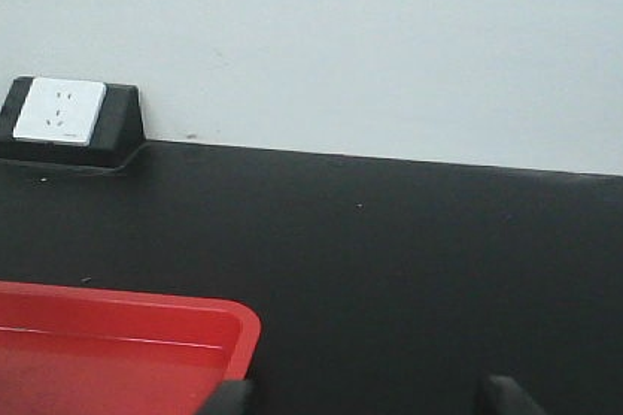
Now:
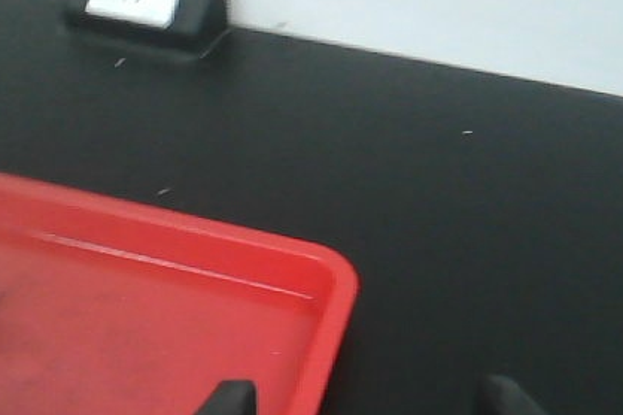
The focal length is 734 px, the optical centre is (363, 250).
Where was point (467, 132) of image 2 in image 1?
[358, 205]
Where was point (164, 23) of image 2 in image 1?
[84, 142]
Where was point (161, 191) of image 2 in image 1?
[83, 280]
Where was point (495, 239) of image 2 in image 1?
[385, 287]
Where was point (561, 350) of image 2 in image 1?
[442, 367]
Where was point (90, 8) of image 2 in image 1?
[15, 134]
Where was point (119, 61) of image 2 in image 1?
[43, 180]
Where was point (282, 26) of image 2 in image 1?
[193, 136]
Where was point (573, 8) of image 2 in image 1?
[437, 96]
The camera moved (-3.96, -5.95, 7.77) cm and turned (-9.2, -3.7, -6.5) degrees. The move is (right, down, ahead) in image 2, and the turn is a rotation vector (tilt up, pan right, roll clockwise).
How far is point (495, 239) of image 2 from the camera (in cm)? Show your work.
Match in image 1: (385, 287)
Lens distortion: small
With the camera's turn undone = (385, 287) rotated by (9.2, 3.7, 6.5) degrees = (435, 174)
Parallax in y = 174 - 239 = -65 px
Pixels from centre = 174 - 250 = -76 px
Depth = (focal length * move down - pixels from centre * move ahead) / parallax = (734 * (-5.95) - (-76) * 7.77) / (-65) = (-4367.3 - (-590.52)) / (-65) = -3776.78 / (-65) = 58.1 cm
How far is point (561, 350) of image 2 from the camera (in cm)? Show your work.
Match in image 1: (442, 367)
Lens distortion: small
With the camera's turn undone = (442, 367) rotated by (9.2, 3.7, 6.5) degrees = (482, 260)
Parallax in y = 260 - 350 = -90 px
Pixels from centre = 260 - 250 = 10 px
Depth = (focal length * move down - pixels from centre * move ahead) / parallax = (734 * (-5.95) - 10 * 7.77) / (-90) = (-4367.3 - 77.7) / (-90) = -4445 / (-90) = 49.4 cm
